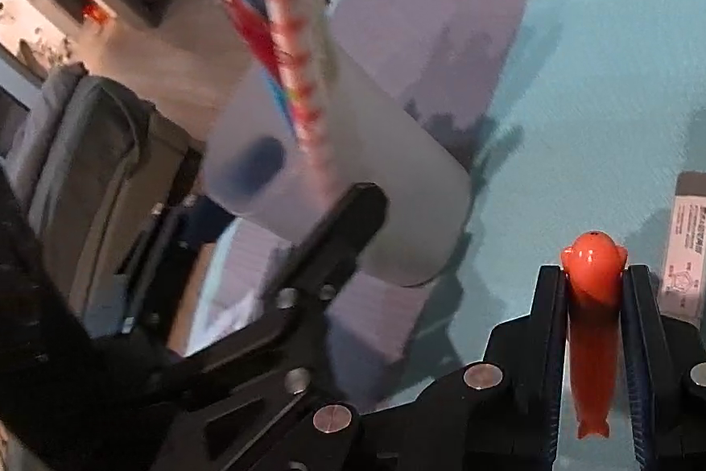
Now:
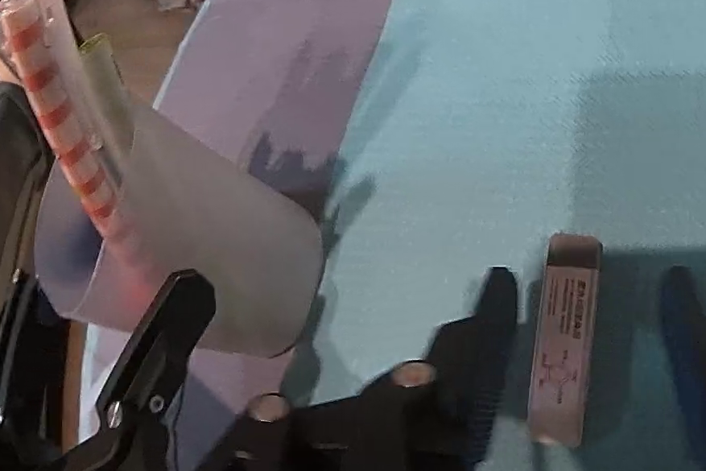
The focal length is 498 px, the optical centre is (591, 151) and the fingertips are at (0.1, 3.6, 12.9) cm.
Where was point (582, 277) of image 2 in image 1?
[704, 204]
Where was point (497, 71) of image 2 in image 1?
[625, 49]
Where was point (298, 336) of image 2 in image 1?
[441, 268]
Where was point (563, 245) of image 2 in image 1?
[688, 179]
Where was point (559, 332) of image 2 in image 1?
[684, 247]
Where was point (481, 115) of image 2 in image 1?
[613, 83]
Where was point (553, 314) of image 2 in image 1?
[679, 233]
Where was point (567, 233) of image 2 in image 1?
[691, 171]
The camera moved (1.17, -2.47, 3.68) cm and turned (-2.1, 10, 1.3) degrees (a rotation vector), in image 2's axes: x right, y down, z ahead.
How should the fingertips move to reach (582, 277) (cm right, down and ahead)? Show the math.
Same point in image 1: (704, 204)
Lens distortion: small
With the camera's turn undone = (704, 204) rotated by (2.1, -10, -1.3) degrees = (616, 183)
Shift in y = 183 − 277 = -94 px
Pixels from centre = 183 − 151 = 32 px
Depth = (focal length × move down − pixels from centre × move ahead) ÷ shift = (498 × (-2.47) − 32 × 3.68) ÷ (-94) = (-1230.06 − 117.76) ÷ (-94) = -1347.82 ÷ (-94) = 14.3 cm
Right of the camera = (x − centre x) × depth ÷ focal length = (582 − 591) × 14.3 ÷ 498 = -0.3 cm
Down from the camera = (y − centre y) × depth ÷ focal length = (277 − 151) × 14.3 ÷ 498 = 3.6 cm
Offset = (right, down, depth) − fingertips = (-0.3, 3.6, 14.3) − (0.1, 3.6, 12.9) = (-0.4, 0.0, 1.4) cm
Between the fingers? maybe
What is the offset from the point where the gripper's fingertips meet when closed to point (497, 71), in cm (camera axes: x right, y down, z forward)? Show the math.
Same point in image 1: (625, 49)
Lens distortion: small
With the camera's turn undone = (625, 49) rotated by (2.1, -10, -1.3) degrees = (535, 30)
Shift in y = 30 − 71 = -41 px
Pixels from centre = 30 − 151 = -121 px
Depth = (focal length × move down − pixels from centre × move ahead) ÷ shift = (498 × (-2.47) − (-121) × 3.68) ÷ (-41) = (-1230.06 − (-445.28)) ÷ (-41) = -784.78 ÷ (-41) = 19.1 cm
Right of the camera ≈ -3.7 cm
Down from the camera ≈ -3.2 cm
Offset = (right, down, depth) − fingertips = (-3.7, -3.2, 19.1) − (0.1, 3.6, 12.9) = (-3.8, -6.8, 6.2) cm
Between the fingers? no
